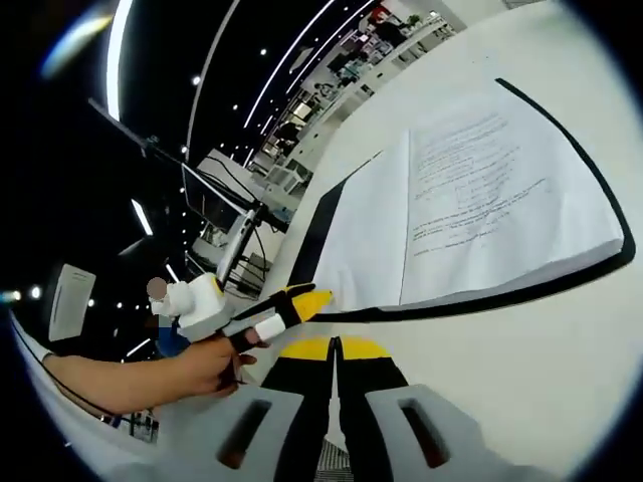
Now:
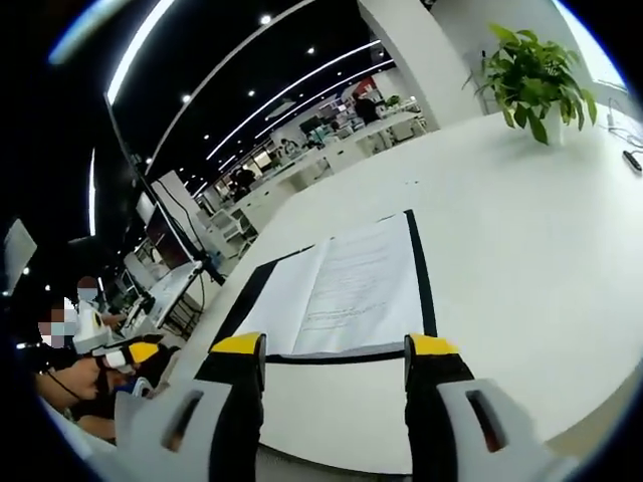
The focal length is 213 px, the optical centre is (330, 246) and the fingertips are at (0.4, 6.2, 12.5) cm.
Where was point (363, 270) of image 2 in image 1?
[479, 146]
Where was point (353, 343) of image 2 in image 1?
[523, 262]
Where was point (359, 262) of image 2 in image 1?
[466, 138]
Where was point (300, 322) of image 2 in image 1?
[404, 246]
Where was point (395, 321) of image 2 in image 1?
[582, 207]
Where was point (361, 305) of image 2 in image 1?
[504, 192]
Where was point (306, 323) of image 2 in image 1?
[415, 244]
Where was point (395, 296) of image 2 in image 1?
[555, 166]
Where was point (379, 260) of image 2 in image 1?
[498, 128]
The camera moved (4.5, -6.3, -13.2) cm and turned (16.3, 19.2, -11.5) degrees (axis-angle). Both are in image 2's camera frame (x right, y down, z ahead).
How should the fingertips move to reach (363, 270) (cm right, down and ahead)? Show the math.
Match in image 1: (479, 146)
Lens distortion: too large to triangulate
Depth by eye ≈ 35.2 cm
Right of the camera = (x − centre x) × depth / focal length = (363 − 330) × 35.2 / 213 = 5.5 cm
Down from the camera = (y − centre y) × depth / focal length = (270 − 246) × 35.2 / 213 = 4.0 cm
From the fingertips = (right, down, depth) − fingertips = (5.5, 4.0, 35.2) − (0.4, 6.2, 12.5) = (5.1, -2.2, 22.7) cm
Would closing now pinch that exact spot? no
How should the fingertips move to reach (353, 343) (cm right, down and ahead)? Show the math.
Match in image 1: (523, 262)
Lens distortion: too large to triangulate
Depth by eye ≈ 24.0 cm
Right of the camera ≈ 2.8 cm
Down from the camera ≈ 12.0 cm
From the fingertips = (right, down, depth) − fingertips = (2.8, 12.0, 24.0) − (0.4, 6.2, 12.5) = (2.4, 5.8, 11.5) cm
Would closing now pinch that exact spot? no
